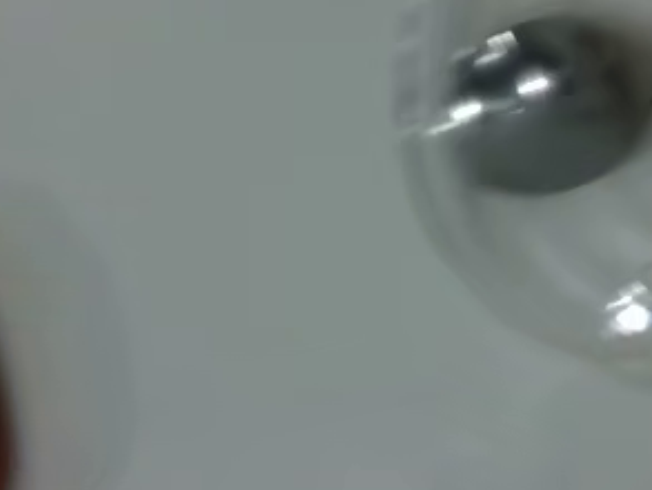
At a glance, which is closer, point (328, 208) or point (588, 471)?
point (588, 471)

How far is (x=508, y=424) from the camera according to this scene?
0.22 meters

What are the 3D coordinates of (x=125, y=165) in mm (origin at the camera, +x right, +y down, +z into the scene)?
(-42, -17, 284)

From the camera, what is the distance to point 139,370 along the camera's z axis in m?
0.29

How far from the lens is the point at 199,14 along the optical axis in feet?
0.85

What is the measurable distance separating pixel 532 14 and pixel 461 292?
0.05 m

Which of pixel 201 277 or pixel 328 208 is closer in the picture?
pixel 328 208

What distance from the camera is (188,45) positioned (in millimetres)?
264

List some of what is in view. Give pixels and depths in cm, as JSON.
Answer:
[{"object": "spoon", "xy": [628, 116], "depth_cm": 19.4}]

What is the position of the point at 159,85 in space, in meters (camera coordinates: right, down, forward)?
(-0.033, -0.032, 0.272)

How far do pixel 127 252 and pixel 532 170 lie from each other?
4.51 inches

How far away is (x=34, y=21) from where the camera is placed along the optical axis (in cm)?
29.8

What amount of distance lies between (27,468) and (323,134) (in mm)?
137

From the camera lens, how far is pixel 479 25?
21.3cm

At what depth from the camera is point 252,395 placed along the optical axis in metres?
0.27

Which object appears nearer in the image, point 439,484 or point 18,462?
point 439,484

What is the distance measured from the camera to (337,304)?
0.25m
